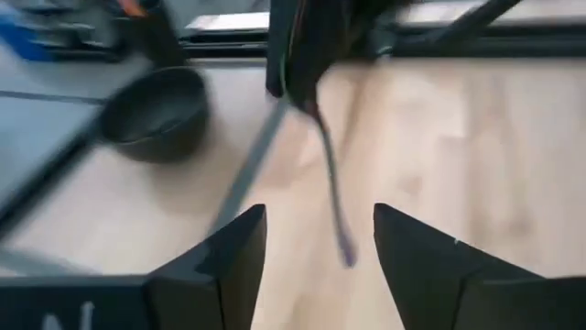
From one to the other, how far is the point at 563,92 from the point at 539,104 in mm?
39

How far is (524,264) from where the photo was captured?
0.241 m

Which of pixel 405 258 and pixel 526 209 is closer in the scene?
pixel 405 258

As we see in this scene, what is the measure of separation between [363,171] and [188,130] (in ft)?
0.659

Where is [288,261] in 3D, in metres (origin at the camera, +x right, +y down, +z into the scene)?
(-0.006, 0.088, 0.278)

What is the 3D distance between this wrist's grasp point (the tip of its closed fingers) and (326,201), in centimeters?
20.5

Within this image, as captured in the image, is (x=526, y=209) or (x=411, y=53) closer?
(x=526, y=209)

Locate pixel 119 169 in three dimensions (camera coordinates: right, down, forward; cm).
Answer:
(-24.1, 0.1, 40.3)

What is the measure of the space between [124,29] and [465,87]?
47.9 centimetres

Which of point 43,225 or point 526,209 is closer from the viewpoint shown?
point 526,209

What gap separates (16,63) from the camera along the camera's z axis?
2.923m

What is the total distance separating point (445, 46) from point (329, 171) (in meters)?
0.270

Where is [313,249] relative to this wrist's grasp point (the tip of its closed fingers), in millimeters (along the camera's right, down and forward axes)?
(7, 58, 171)

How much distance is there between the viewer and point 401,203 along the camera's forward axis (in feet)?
0.972

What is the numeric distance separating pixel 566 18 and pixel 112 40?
10.068 feet

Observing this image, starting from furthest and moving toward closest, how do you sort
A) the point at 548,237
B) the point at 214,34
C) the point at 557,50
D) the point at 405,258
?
the point at 214,34 > the point at 557,50 > the point at 548,237 > the point at 405,258

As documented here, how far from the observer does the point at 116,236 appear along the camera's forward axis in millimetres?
331

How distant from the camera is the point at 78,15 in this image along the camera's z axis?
2396mm

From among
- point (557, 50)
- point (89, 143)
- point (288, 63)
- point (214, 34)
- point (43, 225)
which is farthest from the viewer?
point (214, 34)

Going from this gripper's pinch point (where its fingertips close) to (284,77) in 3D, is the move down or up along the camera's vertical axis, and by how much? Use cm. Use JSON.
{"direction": "up", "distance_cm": 5.2}

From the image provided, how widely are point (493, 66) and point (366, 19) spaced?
386mm

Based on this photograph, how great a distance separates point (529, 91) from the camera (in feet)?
1.202

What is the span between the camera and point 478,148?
1.063 ft

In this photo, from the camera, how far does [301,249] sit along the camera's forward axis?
0.928 ft

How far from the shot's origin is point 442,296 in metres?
0.065

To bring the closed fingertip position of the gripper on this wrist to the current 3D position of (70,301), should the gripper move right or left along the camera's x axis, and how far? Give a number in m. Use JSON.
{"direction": "left", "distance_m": 0.037}

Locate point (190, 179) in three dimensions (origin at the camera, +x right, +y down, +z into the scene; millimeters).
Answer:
(-130, 14, 368)
